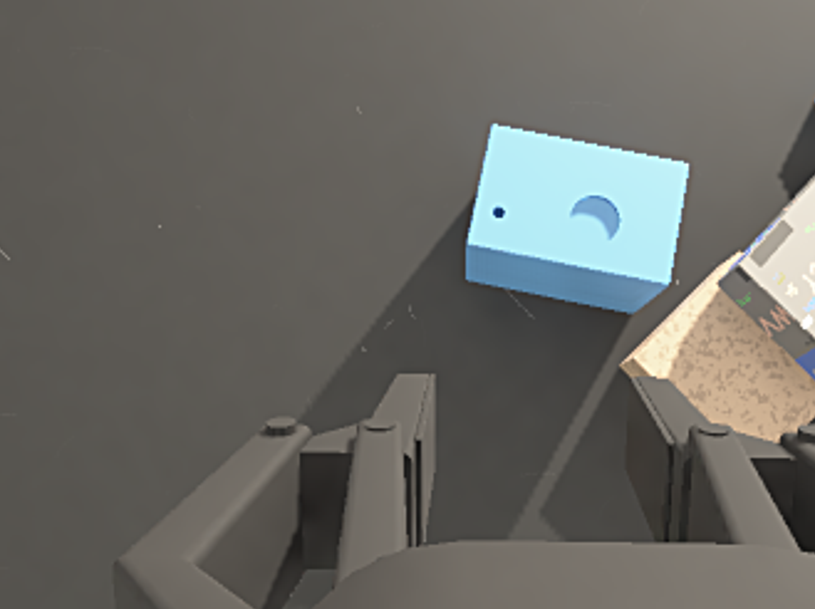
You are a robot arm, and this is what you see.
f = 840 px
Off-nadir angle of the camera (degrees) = 11
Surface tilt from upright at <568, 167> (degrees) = 90
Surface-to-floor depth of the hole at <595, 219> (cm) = 0.4
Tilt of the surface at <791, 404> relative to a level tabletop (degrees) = 0
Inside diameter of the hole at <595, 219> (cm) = 2.1
